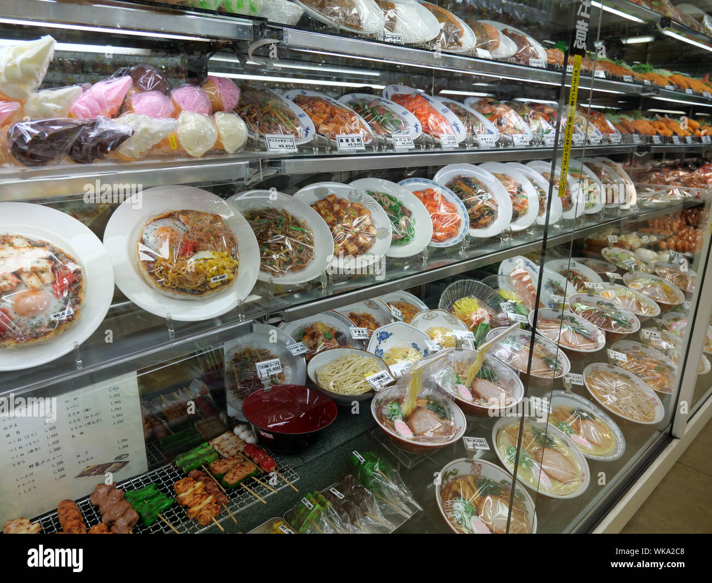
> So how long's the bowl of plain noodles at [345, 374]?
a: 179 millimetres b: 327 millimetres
a
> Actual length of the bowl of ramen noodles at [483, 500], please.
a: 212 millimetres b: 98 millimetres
a
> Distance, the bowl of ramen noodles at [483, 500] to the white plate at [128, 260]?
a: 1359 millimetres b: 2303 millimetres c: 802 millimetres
c
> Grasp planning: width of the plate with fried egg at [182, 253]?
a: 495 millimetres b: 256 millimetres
b
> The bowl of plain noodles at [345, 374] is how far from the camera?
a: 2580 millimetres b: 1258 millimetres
b
